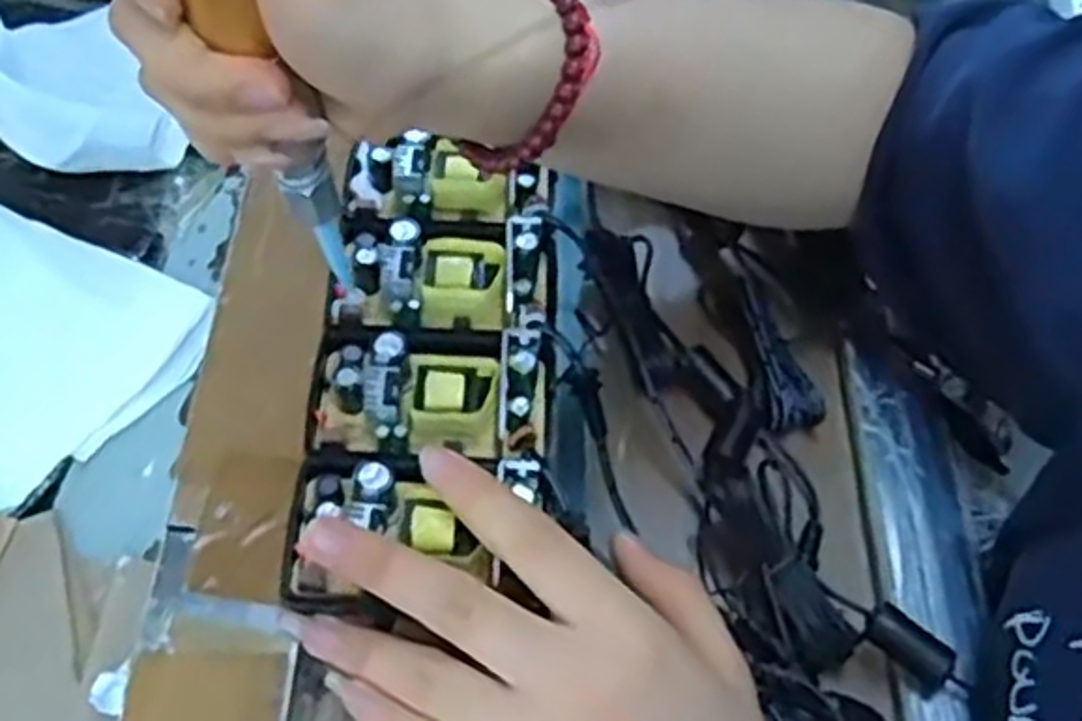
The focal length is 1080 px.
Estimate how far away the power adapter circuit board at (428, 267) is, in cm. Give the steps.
Opposite edges: (331, 282), (553, 276)
Real size ≈ 8.0 cm
Size in pixels = √((553 − 331)² + (282 − 276)²) = 222 px
Distance from the camera = focal length × real size ÷ size in pixels = 1080 × 8.0 ÷ 222 = 38.9 cm
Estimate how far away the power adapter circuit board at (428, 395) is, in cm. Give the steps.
Opposite edges: (313, 388), (548, 398)
Real size ≈ 7.9 cm
Size in pixels = √((548 − 313)² + (398 − 388)²) = 235 px
Distance from the camera = focal length × real size ÷ size in pixels = 1080 × 7.9 ÷ 235 = 36.3 cm
